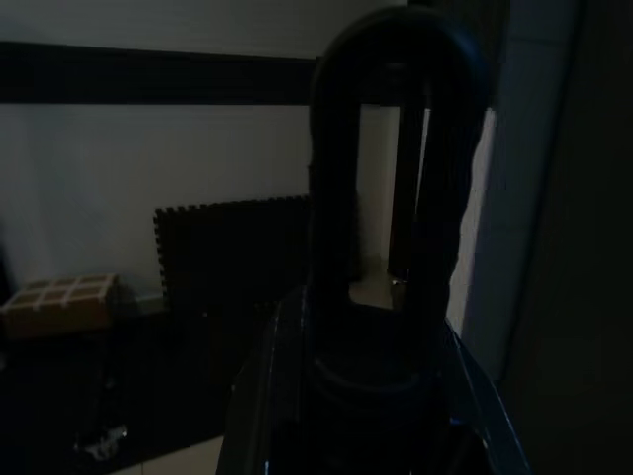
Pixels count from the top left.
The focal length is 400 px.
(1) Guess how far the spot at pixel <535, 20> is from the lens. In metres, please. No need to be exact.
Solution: Its depth is about 0.59 metres.
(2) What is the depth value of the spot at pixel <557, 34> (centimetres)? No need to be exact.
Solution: It's roughly 61 centimetres from the lens.
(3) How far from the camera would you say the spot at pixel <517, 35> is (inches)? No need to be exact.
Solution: Its depth is about 23 inches.
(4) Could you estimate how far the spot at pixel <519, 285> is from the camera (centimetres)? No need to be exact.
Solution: The depth is 75 centimetres.
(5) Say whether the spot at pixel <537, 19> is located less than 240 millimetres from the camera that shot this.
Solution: No.
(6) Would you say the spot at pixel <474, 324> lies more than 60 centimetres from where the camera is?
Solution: Yes.
